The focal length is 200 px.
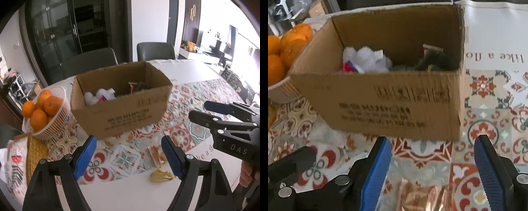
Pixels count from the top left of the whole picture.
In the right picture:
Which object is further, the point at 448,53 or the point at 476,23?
the point at 476,23

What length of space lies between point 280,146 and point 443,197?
13.79 inches

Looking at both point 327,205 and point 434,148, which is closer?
point 327,205

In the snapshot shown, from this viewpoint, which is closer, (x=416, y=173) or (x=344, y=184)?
(x=344, y=184)

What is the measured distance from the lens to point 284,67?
40.5 centimetres

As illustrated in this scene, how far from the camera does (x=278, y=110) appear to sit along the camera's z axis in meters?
0.455

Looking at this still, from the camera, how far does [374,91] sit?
0.231 meters

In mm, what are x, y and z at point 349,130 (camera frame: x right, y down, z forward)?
(-87, 45, 354)

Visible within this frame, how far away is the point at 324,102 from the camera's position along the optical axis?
0.932ft

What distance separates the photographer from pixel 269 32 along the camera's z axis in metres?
1.664

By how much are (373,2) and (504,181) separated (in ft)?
2.295

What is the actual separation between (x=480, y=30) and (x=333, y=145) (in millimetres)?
417

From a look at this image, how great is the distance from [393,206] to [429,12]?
292mm

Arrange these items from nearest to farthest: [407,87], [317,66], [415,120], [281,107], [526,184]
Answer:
[526,184], [407,87], [415,120], [317,66], [281,107]

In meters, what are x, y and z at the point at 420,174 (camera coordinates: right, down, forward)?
(0.030, 0.103, 0.289)

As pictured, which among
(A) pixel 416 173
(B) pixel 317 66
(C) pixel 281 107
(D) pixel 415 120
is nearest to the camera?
(D) pixel 415 120

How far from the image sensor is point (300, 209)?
7.2 centimetres

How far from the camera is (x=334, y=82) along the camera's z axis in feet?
0.778

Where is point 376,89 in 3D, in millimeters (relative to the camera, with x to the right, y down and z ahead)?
(-24, -18, 225)

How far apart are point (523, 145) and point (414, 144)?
0.173 meters

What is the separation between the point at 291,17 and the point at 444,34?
5.806 feet

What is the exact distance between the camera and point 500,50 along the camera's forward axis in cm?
38.9

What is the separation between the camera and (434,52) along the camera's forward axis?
277 mm
